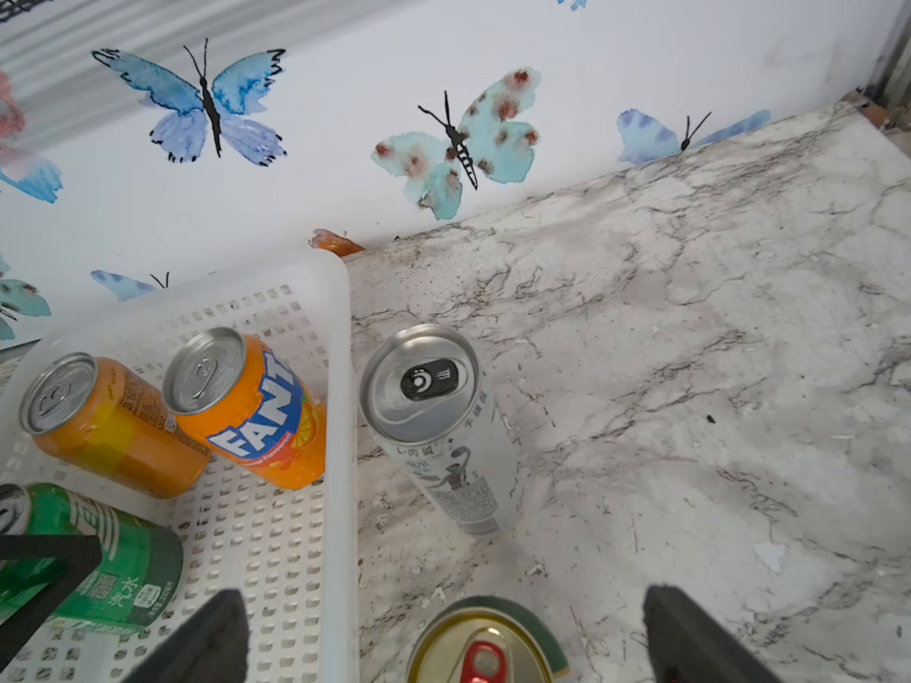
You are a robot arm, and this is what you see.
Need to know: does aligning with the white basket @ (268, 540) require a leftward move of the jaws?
Yes
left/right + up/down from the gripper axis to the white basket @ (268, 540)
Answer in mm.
Left: 120 millimeters, down: 168 millimeters
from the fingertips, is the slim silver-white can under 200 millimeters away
Yes
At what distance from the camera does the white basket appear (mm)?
329 millimeters
